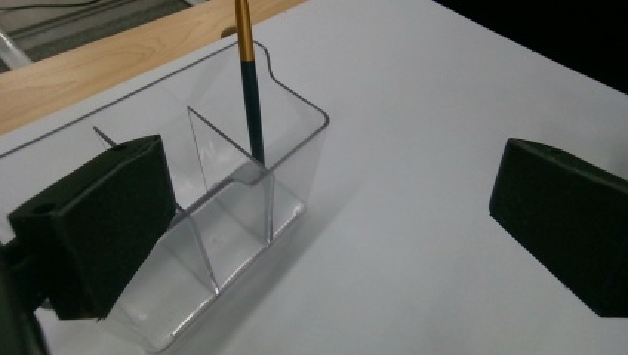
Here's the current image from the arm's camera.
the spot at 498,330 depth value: 19.6 cm
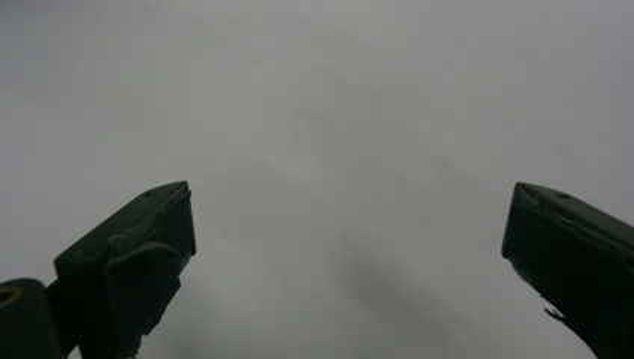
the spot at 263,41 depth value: 21.7 cm
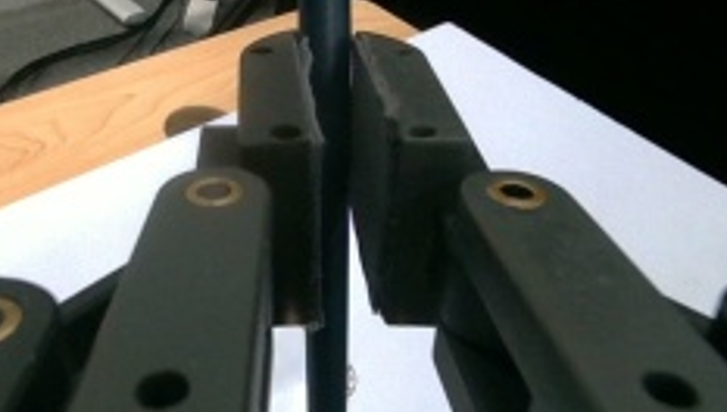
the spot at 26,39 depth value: 150.0 cm
